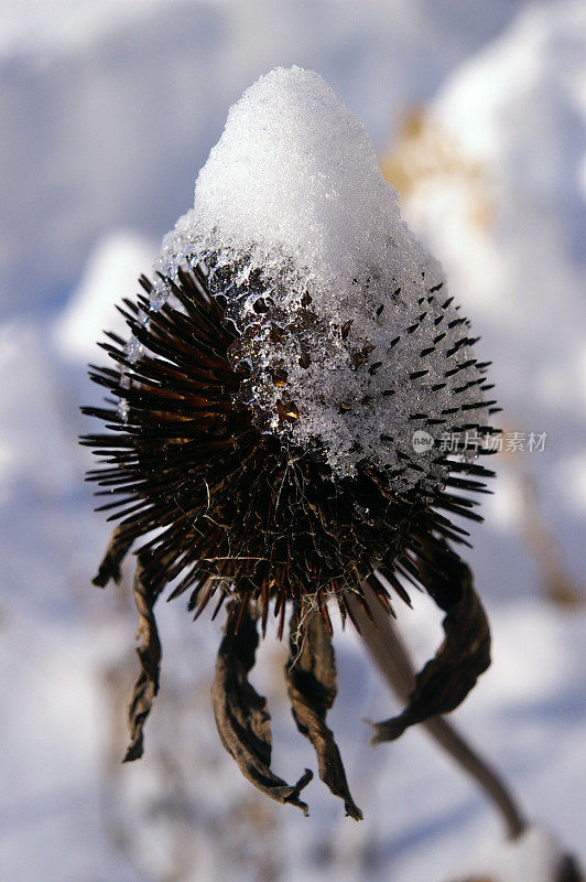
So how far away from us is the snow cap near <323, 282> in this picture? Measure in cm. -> Roughly 7 centimetres.
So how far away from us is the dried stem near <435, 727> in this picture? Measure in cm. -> Roughly 9 centimetres.
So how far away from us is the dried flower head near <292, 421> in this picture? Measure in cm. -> Roughly 7 centimetres.
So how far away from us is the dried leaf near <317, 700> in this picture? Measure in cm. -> Roughly 8 centimetres.
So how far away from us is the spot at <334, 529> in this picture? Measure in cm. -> Roughly 7 centimetres.
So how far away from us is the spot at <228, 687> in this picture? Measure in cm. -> Roughly 8 centimetres.
